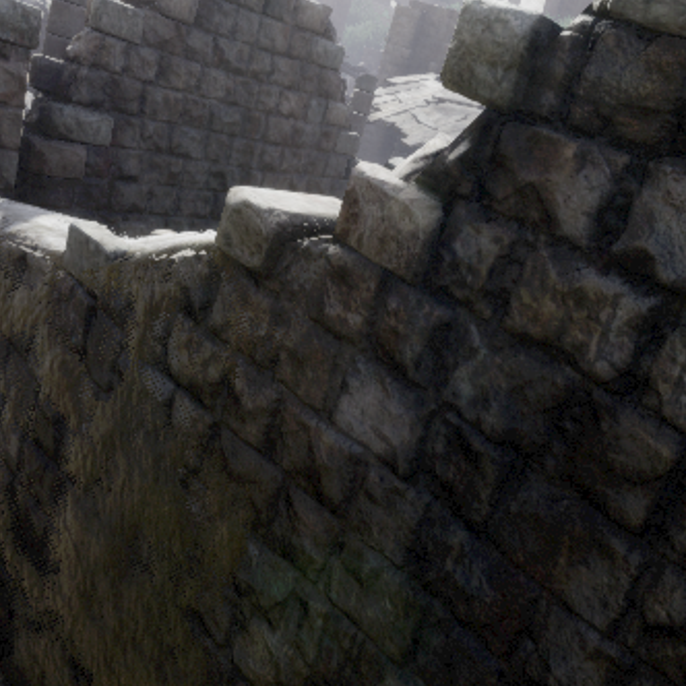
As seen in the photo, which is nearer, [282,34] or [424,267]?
[424,267]

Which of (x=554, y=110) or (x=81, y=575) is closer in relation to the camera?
(x=554, y=110)

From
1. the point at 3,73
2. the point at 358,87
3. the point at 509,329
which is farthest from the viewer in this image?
the point at 358,87

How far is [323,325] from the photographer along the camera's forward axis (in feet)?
10.6

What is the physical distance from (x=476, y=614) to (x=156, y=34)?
743 centimetres

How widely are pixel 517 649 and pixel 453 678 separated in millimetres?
396

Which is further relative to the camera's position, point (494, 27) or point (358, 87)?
point (358, 87)

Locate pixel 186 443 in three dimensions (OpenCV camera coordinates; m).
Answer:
(-0.89, 0.57, 4.01)

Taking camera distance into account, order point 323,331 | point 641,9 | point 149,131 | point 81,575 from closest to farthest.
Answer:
point 641,9 → point 323,331 → point 81,575 → point 149,131

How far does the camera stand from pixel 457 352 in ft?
9.00

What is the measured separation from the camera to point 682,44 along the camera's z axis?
2.00 metres

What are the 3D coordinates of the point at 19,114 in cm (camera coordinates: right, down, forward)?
(-322, -233, 680)

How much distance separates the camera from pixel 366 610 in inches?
128

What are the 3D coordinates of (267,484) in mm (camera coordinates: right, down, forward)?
(-383, 736, 3622)

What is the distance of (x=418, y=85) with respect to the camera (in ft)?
69.0

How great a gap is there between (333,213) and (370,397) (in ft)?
3.86

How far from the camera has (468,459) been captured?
9.09 ft

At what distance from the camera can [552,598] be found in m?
2.57

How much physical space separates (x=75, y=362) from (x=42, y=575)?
1.78 metres

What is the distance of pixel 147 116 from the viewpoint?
8221mm

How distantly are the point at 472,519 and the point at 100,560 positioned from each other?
2960mm

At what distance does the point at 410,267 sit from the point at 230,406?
148cm

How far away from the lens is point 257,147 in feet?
31.6
